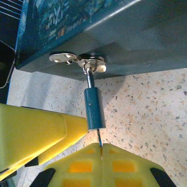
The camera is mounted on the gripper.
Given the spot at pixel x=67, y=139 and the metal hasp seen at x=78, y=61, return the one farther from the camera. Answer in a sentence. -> Of the spot at pixel x=67, y=139 and the metal hasp seen at x=78, y=61, the one with the larger depth is the spot at pixel x=67, y=139.
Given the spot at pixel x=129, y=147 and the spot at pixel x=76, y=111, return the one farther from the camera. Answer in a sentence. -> Of the spot at pixel x=129, y=147 and the spot at pixel x=76, y=111, the one with the larger depth is the spot at pixel x=76, y=111.
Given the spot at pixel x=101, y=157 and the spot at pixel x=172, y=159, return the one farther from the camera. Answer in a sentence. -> Of the spot at pixel x=101, y=157 and the spot at pixel x=172, y=159, the one with the larger depth is the spot at pixel x=172, y=159.
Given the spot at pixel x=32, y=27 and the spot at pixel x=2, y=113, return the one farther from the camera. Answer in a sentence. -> Of the spot at pixel x=32, y=27 and the spot at pixel x=2, y=113, the one with the larger depth is the spot at pixel x=32, y=27.
